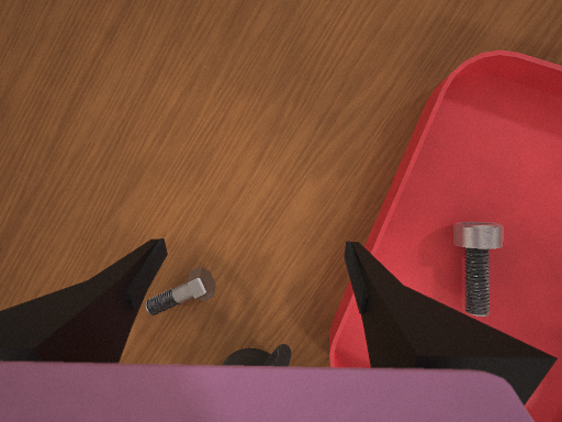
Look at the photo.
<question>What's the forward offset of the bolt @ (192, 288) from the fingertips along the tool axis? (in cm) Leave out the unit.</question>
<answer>9.8</answer>
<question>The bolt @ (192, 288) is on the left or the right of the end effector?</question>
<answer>left</answer>
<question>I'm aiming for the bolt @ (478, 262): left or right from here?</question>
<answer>right</answer>
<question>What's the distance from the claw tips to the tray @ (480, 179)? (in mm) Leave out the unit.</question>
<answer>207</answer>
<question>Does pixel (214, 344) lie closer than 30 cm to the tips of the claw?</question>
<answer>Yes.</answer>
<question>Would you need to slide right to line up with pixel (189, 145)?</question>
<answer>No.</answer>
